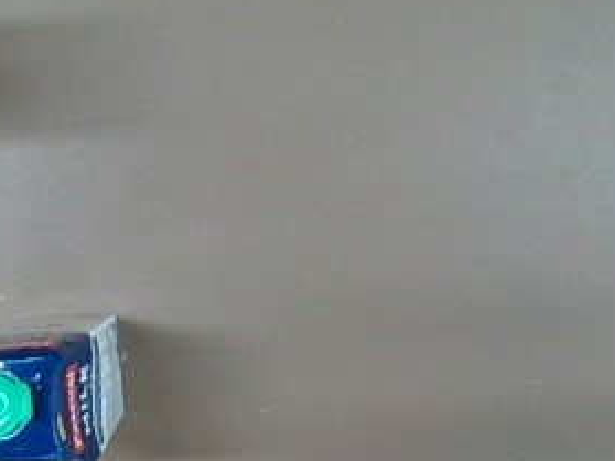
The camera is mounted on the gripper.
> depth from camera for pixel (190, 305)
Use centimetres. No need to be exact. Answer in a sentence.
The camera sees pixel (190, 305) at a depth of 59 cm.
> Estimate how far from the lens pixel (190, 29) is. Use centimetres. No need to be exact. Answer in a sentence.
The scene depth at pixel (190, 29) is 59 cm.
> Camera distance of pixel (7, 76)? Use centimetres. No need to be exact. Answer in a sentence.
The camera is separated from pixel (7, 76) by 57 cm.
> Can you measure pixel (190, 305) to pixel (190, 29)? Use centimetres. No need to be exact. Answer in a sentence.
Pixel (190, 29) lies at a distance from pixel (190, 305) of about 19 cm.
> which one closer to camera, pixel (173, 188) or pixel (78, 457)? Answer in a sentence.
Looking at pixel (173, 188) and pixel (78, 457), the camera sits closer to pixel (78, 457).
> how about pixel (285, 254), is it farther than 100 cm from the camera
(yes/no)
no
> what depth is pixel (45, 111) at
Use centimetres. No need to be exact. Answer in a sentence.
Measured from the camera, pixel (45, 111) is 58 cm away.
